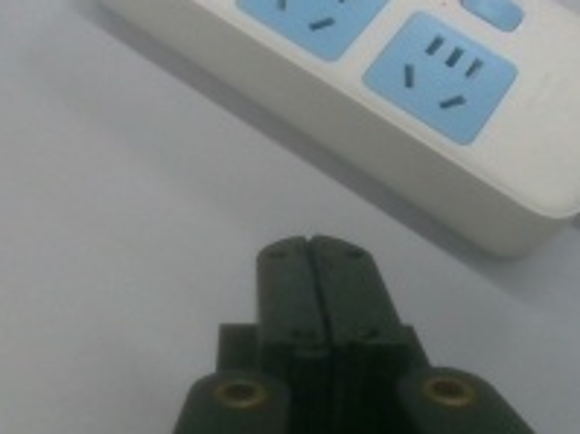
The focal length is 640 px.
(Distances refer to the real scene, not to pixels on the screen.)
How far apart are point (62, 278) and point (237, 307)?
4.8 centimetres

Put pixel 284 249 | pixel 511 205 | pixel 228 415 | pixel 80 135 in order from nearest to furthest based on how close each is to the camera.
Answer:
pixel 228 415, pixel 284 249, pixel 511 205, pixel 80 135

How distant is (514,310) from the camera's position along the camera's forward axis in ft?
0.60

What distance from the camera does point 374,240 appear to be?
0.19 metres

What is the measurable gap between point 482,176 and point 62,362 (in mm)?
118

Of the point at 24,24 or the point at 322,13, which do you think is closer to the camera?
the point at 322,13

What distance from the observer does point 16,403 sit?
0.15 metres

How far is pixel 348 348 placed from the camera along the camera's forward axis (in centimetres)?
7.9

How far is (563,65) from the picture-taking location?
18.7 centimetres

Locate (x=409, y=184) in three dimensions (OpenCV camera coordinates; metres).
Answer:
(0.034, -0.009, 0.185)

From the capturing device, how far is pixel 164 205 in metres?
0.18

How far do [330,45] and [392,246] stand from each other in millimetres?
60

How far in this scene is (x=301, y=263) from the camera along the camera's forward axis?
0.336 ft

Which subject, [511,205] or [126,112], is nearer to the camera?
[511,205]

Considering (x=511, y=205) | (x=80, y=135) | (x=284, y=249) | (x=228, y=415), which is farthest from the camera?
(x=80, y=135)

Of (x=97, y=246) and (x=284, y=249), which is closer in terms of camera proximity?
(x=284, y=249)

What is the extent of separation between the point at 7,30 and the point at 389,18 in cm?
12.0

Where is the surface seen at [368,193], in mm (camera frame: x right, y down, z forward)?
(23, -7, 194)

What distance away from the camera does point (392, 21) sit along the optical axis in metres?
0.18

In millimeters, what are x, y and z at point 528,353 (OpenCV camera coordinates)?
(67, 38, 179)

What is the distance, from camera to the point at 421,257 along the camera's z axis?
0.614 ft

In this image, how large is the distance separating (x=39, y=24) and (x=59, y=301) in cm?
9.4
